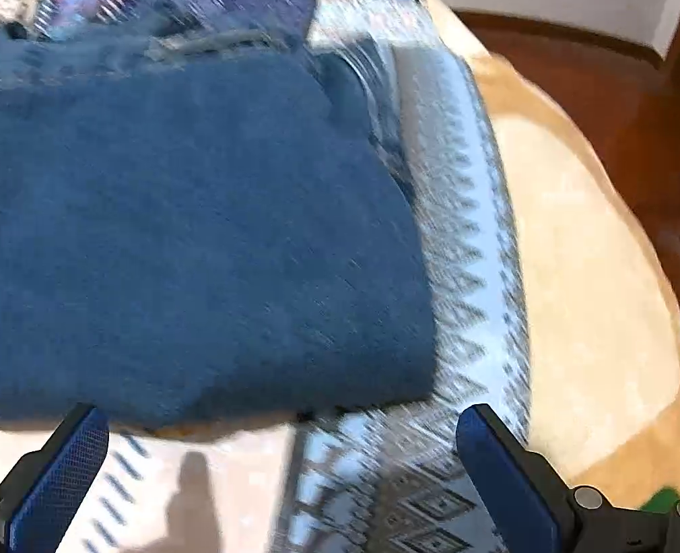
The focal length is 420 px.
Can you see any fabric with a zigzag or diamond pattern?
Yes, there is patterned fabric with zigzags and diamonds beside the denim.

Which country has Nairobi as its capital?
Kenya.

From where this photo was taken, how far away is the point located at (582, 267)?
17.5 centimeters.

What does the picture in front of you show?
A folded blue denim garment lies on patterned light fabric, with a cream and tan rounded surface to the right, a reddish-brown floor beyond, and two gripper fingers at the bottom.

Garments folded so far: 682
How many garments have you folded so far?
I have folded 682 garments so far.

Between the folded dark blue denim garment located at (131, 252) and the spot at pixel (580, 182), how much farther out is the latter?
5.1 centimeters.

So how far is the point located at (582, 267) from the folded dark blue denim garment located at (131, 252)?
20.3 centimeters.

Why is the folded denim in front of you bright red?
It isn't red; it's dark blue.

